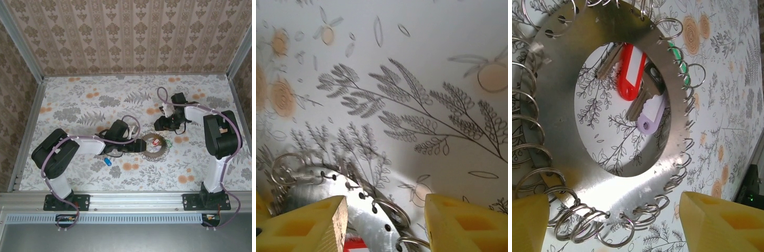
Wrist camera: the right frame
To line the hand up with the lilac key at (650, 116), how far left or right, and how far up or down? Answer in cm. No need to be exact.
right by 3, then up by 1
Check: the red key at (630, 68) lies to the left of the end effector?
Nope.
lateral offset of the green key at (676, 55) from the gripper fingers? Answer in cm. No need to be exact.
right by 6
